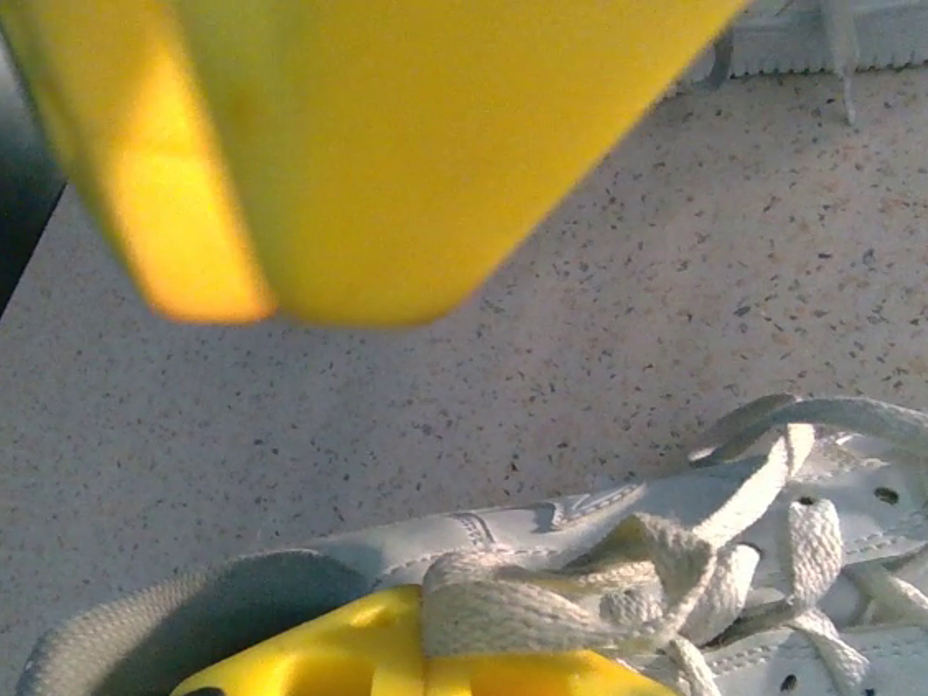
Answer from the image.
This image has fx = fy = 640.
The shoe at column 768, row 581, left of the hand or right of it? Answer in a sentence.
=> Relative to my fingers, the shoe at column 768, row 581 is on my right.
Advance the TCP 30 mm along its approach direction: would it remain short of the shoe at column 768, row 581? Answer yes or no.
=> no
